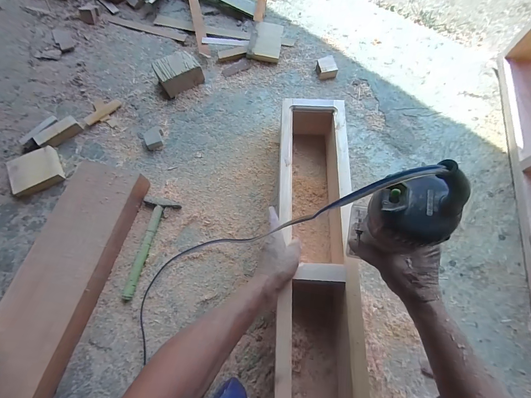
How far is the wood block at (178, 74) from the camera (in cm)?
77.5
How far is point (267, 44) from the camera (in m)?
0.795
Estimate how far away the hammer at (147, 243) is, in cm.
59.6
